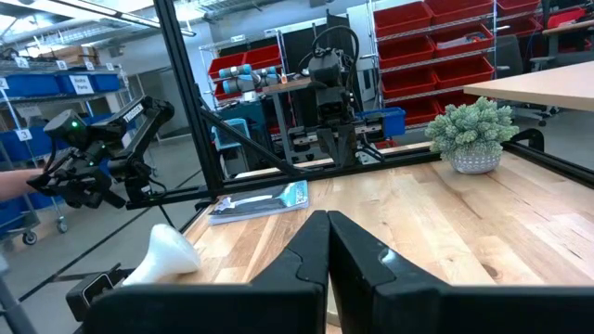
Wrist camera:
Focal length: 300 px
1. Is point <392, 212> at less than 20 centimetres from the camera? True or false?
false
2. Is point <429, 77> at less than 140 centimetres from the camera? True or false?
false
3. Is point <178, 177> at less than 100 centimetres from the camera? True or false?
false
